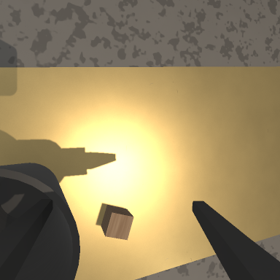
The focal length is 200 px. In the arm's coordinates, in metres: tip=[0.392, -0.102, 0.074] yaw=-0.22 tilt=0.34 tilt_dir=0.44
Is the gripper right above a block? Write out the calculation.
Block: at (117, 222)
Where the gripper would land: (97, 174)
Gap right in the image ≈ 0.015 m
Gap up in the image ≈ -0.038 m
Image right, in the arm's axes = (cos(yaw), sin(yaw)) = (cos(-0.22), sin(-0.22)) = (0.976, -0.218)
Image up, in the arm's axes = (-sin(yaw), cos(yaw)) = (0.218, 0.976)
Move = gap right × image right + gap up × image up = 0.015 × (0.976, -0.218) + (-0.038) × (0.218, 0.976) = (0.006, -0.040) m
Goal = tip + move = (0.392, -0.102) + (0.006, -0.040) = (0.398, -0.142) m
Distance to move = √(0.006² + (-0.040)²) = 0.040 m
Lined up (within 0.02 m)? 0.040 ≥ 0.02, so no
